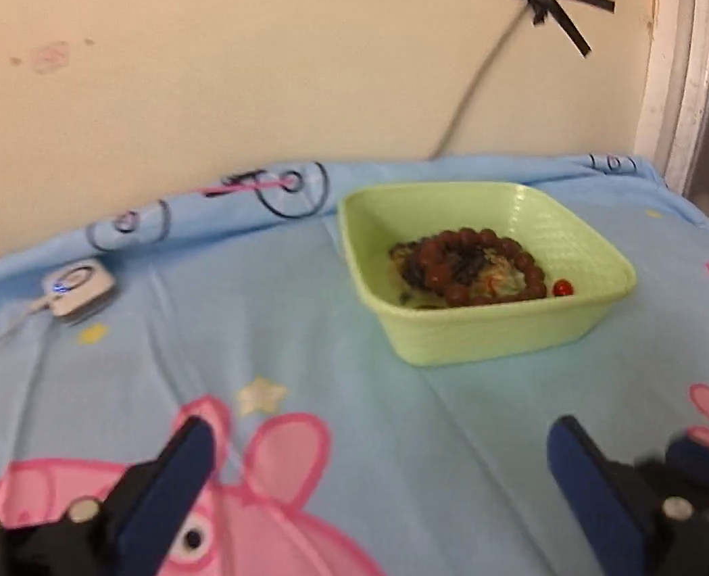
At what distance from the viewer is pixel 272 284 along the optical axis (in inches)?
12.32

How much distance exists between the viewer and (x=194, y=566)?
143 mm

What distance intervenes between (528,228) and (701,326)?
17.3cm

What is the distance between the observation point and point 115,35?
10.81 inches

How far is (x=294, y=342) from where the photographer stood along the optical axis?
260mm

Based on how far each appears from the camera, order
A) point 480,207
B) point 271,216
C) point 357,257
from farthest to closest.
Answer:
1. point 271,216
2. point 480,207
3. point 357,257

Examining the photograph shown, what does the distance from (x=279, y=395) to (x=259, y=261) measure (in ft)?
0.476

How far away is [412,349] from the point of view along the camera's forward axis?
0.228 meters

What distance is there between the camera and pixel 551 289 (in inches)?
11.67

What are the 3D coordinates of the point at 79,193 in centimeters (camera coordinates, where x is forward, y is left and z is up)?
(33.6, 26.9, 9.6)

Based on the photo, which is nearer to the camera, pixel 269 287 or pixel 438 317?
pixel 438 317

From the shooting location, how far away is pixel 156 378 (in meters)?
0.236

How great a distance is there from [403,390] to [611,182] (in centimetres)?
42.8

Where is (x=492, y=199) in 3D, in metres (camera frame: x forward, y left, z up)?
(0.341, -0.118, 0.077)

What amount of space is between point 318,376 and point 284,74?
281mm

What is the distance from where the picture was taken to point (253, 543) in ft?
0.504

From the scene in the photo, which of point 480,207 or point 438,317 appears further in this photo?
point 480,207

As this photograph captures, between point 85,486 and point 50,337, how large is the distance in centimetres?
15.6

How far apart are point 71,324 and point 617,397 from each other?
0.396 m

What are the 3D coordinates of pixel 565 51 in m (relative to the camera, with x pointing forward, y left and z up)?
(0.420, -0.261, 0.307)

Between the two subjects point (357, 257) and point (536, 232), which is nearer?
point (357, 257)

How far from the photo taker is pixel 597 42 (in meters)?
0.424

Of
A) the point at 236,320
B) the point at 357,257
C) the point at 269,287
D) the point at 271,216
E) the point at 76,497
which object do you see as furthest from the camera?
the point at 271,216
